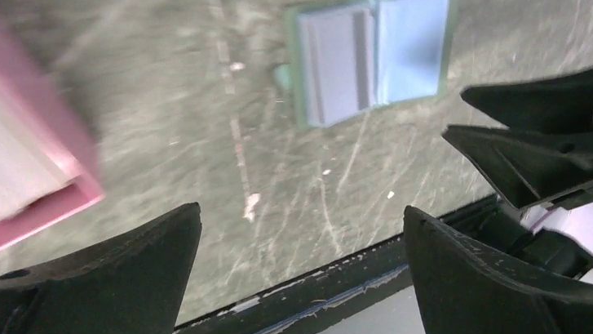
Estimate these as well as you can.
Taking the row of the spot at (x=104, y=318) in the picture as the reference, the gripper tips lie above it.
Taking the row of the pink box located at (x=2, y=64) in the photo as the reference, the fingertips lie below it.
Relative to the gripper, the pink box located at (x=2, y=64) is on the left.
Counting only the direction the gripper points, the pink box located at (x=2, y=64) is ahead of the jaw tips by 6 cm.
